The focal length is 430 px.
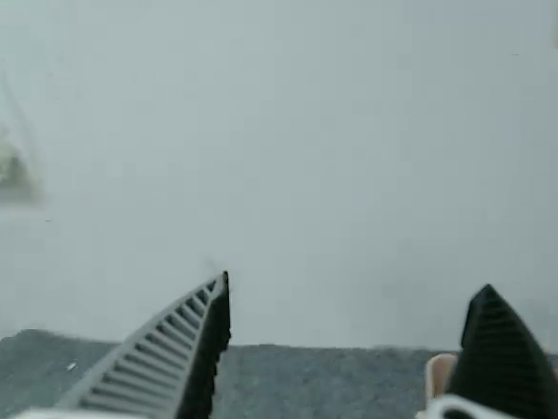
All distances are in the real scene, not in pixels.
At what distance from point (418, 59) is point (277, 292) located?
0.310 meters

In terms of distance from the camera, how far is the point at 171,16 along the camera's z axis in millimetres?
387

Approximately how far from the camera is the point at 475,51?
1.234 feet

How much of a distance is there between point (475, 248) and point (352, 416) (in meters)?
0.223

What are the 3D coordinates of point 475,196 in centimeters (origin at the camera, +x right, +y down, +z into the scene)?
(20.0, -1.4, 44.9)

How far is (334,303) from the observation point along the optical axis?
541mm

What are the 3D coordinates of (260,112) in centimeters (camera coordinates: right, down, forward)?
(-1.8, -9.5, 42.2)

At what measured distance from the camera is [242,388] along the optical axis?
1.505 ft

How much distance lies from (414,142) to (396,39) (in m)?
0.100

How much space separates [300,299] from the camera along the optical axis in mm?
544

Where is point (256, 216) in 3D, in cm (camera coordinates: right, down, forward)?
(-2.6, 0.7, 48.4)

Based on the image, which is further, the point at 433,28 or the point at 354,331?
the point at 354,331

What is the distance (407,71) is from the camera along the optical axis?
15.38 inches

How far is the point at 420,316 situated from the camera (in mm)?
538

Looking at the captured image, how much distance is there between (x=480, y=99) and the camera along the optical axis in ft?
1.306

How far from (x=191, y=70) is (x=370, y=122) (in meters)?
0.178

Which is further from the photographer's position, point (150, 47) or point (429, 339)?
point (429, 339)

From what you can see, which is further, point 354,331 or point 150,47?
point 354,331

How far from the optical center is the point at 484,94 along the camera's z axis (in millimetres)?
396

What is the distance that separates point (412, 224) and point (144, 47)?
32.5cm

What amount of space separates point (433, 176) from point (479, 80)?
0.098 meters
